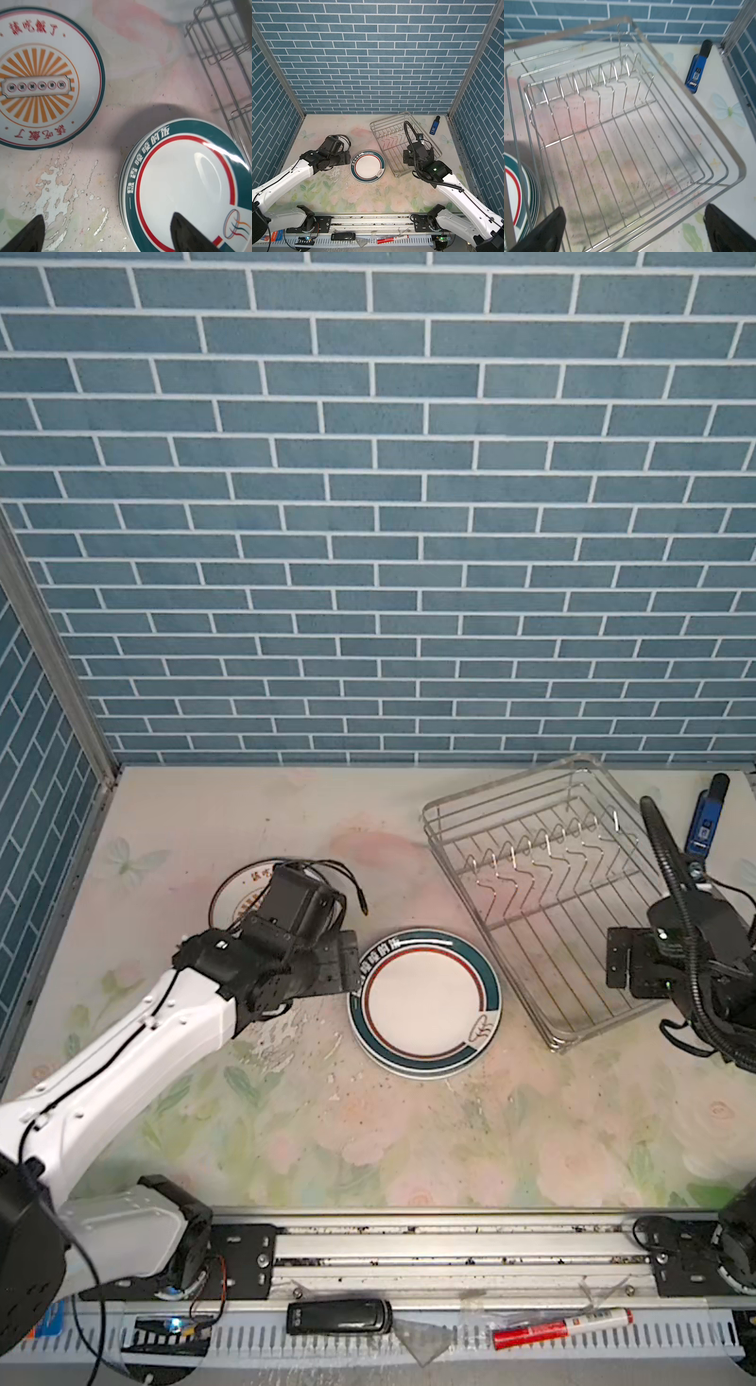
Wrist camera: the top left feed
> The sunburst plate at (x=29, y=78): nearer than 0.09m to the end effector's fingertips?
No
